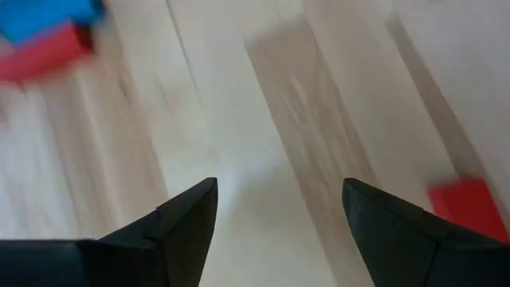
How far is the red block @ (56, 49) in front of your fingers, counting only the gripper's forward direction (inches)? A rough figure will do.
around 4 in

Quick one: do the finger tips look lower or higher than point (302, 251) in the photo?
higher

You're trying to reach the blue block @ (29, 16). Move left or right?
left

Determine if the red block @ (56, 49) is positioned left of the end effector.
yep

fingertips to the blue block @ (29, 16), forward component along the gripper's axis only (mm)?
around 119 mm

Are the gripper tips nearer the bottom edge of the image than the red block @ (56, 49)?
yep

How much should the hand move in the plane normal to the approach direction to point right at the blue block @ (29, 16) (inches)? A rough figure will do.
left 7 in; up 3 in

